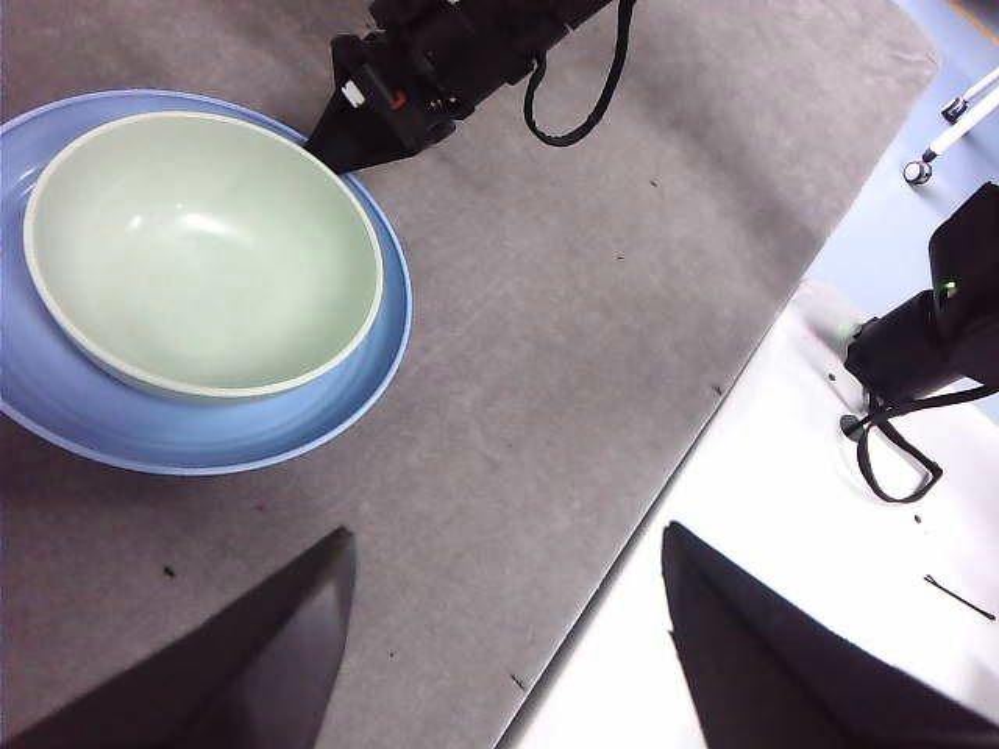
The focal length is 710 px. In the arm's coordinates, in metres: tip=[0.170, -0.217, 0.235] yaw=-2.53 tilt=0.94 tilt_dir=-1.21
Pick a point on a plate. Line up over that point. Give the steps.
Plate: at (312, 422)
Spot straight below the gripper: (349, 698)
Error right in the picture ~ -0.034 m
Error up in the picture ~ 0.103 m
Picture right, in the arm's axes = (cos(yaw), sin(yaw)) = (cos(-2.53), sin(-2.53)) = (-0.819, -0.574)
Picture up, in the arm's axes = (-sin(yaw), cos(yaw)) = (0.574, -0.819)
Move = error right * picture right + error up * picture up = -0.034 * (-0.819, -0.574) + 0.103 * (0.574, -0.819) = (0.087, -0.065) m
Goal = tip + move = (0.170, -0.217) + (0.087, -0.065) = (0.257, -0.282) m
Distance to move = sqrt(0.087**2 + (-0.065)**2) = 0.109 m
Already lined up (within 0.02 m)? 0.109 >= 0.02, so no
